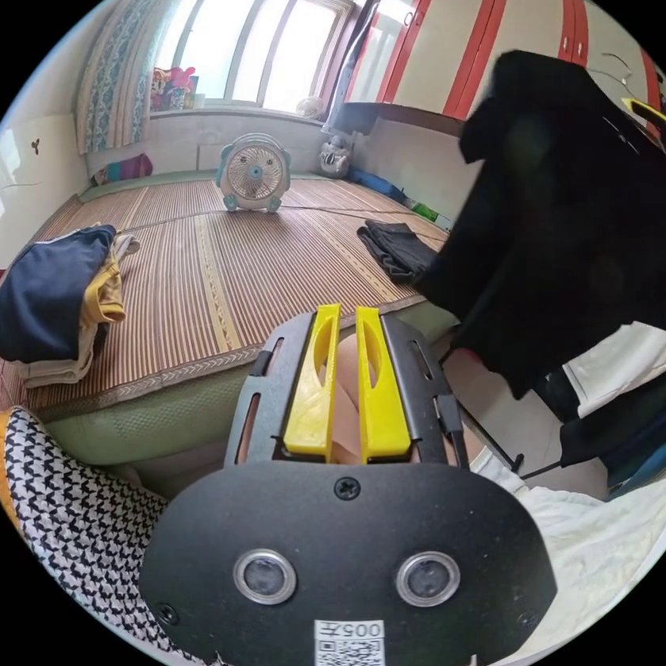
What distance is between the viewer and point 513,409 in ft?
4.060

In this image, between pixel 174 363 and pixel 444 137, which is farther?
pixel 444 137

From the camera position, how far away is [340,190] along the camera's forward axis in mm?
1527

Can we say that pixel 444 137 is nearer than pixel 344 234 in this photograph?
No

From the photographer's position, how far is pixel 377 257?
0.822 meters

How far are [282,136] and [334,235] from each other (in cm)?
160.7

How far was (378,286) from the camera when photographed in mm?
718

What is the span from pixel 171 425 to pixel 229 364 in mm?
171

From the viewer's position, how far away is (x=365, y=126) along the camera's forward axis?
1581 millimetres

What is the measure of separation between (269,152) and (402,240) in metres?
0.741

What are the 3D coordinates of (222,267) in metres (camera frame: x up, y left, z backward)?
(0.191, 0.332, -0.605)

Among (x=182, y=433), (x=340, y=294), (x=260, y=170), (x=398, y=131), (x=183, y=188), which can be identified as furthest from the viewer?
(x=398, y=131)

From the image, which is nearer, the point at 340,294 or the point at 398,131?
the point at 340,294

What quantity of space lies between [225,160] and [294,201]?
0.481 m

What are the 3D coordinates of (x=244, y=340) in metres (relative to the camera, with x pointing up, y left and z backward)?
(-0.017, 0.197, -0.475)

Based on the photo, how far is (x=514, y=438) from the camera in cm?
108.0

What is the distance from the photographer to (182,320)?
450 mm

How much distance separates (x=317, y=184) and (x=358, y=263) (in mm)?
1208

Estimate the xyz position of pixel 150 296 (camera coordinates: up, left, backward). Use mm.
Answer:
(85, 475, -463)

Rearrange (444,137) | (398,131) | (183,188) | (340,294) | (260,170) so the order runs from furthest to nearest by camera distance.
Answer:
(398,131)
(444,137)
(183,188)
(260,170)
(340,294)

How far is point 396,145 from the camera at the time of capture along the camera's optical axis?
5.208 ft

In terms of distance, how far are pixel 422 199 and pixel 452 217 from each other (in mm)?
332

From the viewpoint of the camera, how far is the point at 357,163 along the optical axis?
1970 millimetres
